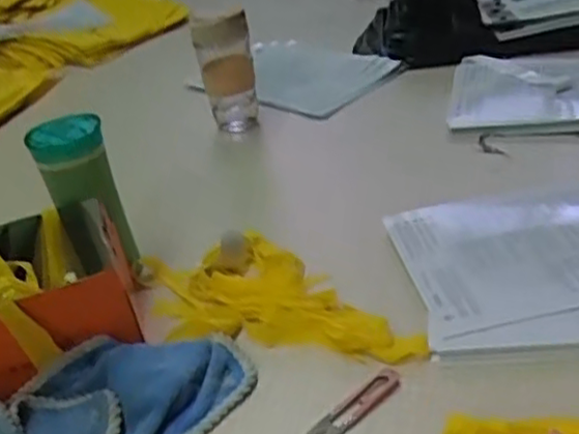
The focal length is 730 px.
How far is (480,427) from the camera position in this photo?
1.647 feet

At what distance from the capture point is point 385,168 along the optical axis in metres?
1.028

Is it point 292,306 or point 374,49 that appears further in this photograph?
point 374,49

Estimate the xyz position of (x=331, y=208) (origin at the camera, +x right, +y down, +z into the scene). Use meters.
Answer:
(0.065, -0.013, 1.107)

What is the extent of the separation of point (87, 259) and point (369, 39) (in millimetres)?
663

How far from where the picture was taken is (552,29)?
4.292ft

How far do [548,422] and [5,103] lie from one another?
1.055m

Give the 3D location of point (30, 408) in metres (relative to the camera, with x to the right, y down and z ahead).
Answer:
(-0.231, 0.171, 0.647)

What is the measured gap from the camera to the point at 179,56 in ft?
3.536

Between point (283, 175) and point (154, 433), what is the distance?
552 millimetres

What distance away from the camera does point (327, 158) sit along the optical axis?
3.441 ft

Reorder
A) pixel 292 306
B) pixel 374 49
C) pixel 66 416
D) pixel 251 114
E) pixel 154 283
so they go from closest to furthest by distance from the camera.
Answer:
pixel 66 416 → pixel 292 306 → pixel 154 283 → pixel 251 114 → pixel 374 49

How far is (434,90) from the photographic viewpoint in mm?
1061

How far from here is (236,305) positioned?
721 mm

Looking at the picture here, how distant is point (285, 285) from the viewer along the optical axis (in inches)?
28.55

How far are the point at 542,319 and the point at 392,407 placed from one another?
0.553 feet

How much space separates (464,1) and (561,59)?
19.3 centimetres

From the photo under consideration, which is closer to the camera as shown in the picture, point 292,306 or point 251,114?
point 292,306

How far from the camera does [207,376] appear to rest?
0.649 meters

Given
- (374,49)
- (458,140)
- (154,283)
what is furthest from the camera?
(374,49)

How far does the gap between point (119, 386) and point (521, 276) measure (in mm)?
387

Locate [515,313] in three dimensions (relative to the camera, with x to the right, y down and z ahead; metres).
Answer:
(0.206, 0.088, 0.662)

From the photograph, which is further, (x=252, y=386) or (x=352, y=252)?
(x=352, y=252)
